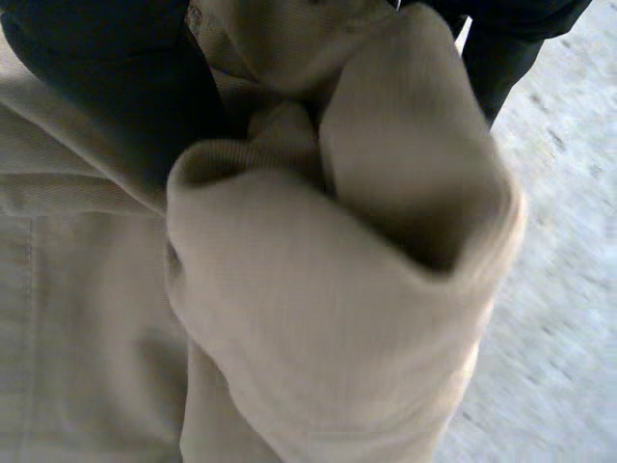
The range from the camera to the surface at [569, 247] is 56.7 centimetres.
The estimated distance from the surface at [549, 398] to the surface at [569, 247] is 22.1 centimetres.
Seen from the camera, the surface at [603, 106] lies at a depth of 62.7 centimetres.
